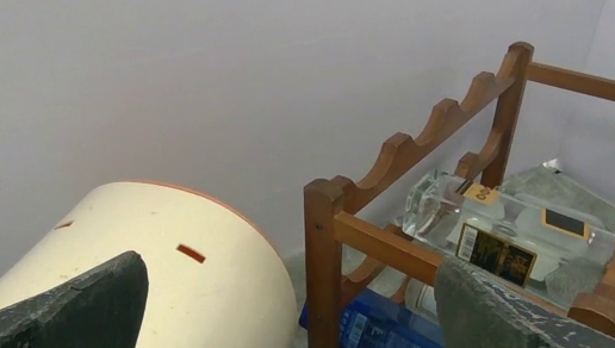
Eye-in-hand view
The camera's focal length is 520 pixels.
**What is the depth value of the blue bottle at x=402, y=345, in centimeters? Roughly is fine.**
49 centimeters

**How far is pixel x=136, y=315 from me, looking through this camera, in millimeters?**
139 millimeters

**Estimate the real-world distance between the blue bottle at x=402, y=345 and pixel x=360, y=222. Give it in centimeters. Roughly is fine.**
17 centimeters

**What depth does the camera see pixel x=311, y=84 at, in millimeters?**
630 millimeters

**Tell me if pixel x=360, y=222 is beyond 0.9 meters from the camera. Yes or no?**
no

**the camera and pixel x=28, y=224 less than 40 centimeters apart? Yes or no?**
no

